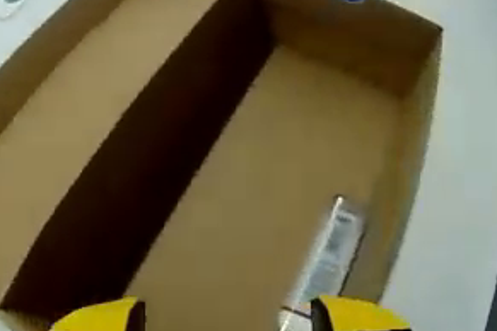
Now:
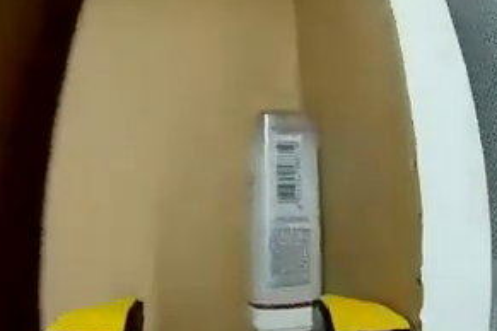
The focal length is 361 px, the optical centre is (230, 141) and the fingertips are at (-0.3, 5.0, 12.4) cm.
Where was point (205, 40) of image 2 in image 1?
[323, 139]
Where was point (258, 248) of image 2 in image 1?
[302, 276]
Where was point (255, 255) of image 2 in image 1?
[299, 279]
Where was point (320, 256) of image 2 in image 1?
[338, 291]
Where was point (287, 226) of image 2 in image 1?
[324, 267]
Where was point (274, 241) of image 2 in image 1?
[313, 274]
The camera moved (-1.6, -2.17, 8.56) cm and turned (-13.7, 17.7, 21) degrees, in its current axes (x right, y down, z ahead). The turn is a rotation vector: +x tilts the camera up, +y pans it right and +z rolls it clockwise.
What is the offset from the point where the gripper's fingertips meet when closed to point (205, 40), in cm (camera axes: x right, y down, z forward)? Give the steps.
Same point in image 1: (323, 139)
Lens distortion: too large to triangulate
Depth by eye: about 18.8 cm
Right of the camera = (x - centre x) * depth / focal length = (205 - 230) * 18.8 / 361 = -1.3 cm
Down from the camera = (y - centre y) * depth / focal length = (40 - 141) * 18.8 / 361 = -5.3 cm
Offset = (right, down, depth) - fingertips = (-1.3, -5.3, 18.8) - (-0.3, 5.0, 12.4) = (-1.0, -10.3, 6.4) cm
Between the fingers? no
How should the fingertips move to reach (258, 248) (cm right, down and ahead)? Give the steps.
Same point in image 1: (302, 276)
Lens distortion: small
Without the rotation = (302, 276) rotated by (13.7, -17.7, -21) degrees = (216, 171)
Disparity in y = 171 - 248 = -77 px
Pixels from centre = 171 - 141 = 30 px
Depth = (focal length * move down - pixels from centre * move ahead) / disparity = (361 * (-2.17) - 30 * 8.56) / (-77) = (-783.37 - 256.8) / (-77) = -1040.17 / (-77) = 13.5 cm
Right of the camera = (x - centre x) * depth / focal length = (258 - 230) * 13.5 / 361 = 1.0 cm
Down from the camera = (y - centre y) * depth / focal length = (248 - 141) * 13.5 / 361 = 4.0 cm
Offset = (right, down, depth) - fingertips = (1.0, 4.0, 13.5) - (-0.3, 5.0, 12.4) = (1.3, -1.0, 1.1) cm
Between the fingers? maybe
